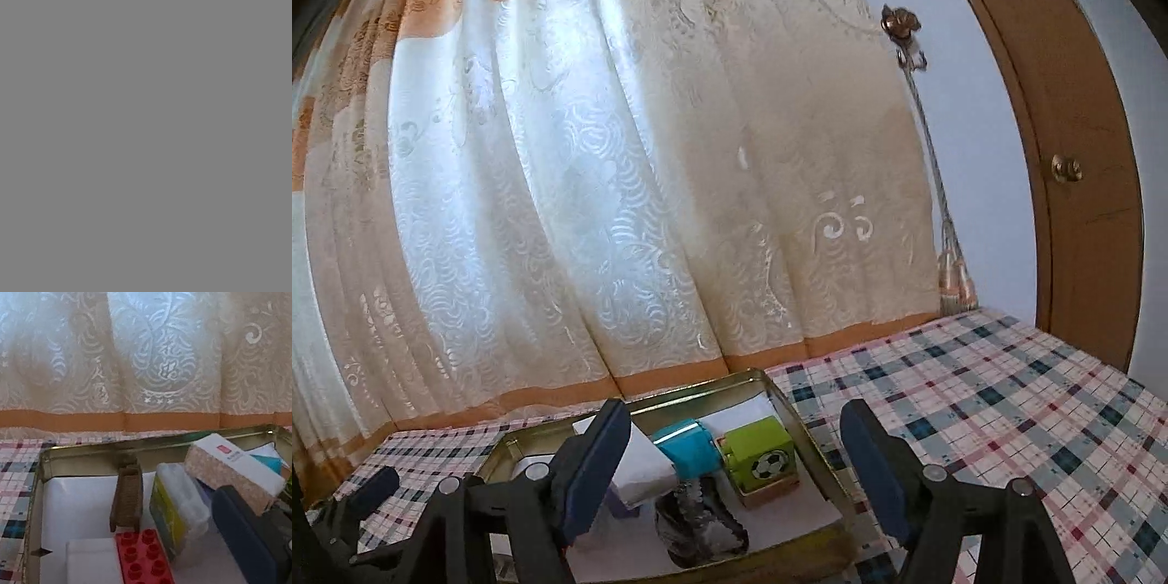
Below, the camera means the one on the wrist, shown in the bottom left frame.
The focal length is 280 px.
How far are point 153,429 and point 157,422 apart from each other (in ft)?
0.04

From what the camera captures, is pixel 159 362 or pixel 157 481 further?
pixel 159 362

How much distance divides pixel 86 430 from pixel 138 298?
20.2 centimetres

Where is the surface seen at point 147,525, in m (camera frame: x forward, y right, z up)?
(0.241, 0.003, -0.079)

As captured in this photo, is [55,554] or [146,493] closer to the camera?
[55,554]

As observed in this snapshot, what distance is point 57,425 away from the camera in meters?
0.40

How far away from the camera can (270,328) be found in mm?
360

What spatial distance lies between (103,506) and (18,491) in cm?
10.1

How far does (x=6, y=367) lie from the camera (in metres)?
0.36

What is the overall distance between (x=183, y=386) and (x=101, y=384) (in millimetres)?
116

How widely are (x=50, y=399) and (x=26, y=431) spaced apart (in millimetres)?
68

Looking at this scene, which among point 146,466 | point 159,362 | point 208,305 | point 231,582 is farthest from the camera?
point 159,362

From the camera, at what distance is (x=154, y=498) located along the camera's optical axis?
0.775 feet

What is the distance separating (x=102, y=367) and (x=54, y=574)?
0.27m

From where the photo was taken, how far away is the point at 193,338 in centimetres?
35.0

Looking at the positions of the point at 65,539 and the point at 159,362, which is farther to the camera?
the point at 159,362

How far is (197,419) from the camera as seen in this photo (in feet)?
1.38

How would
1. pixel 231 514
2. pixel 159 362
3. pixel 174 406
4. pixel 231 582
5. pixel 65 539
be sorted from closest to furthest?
pixel 231 514, pixel 231 582, pixel 65 539, pixel 159 362, pixel 174 406

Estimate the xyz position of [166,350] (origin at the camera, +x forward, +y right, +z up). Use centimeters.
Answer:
(35.7, 3.0, 11.6)

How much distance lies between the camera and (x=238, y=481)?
19.5 cm

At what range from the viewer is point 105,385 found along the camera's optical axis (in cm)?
37.2

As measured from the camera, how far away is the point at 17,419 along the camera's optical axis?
0.39m

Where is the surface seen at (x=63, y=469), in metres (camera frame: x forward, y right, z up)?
(0.277, -0.085, -0.034)
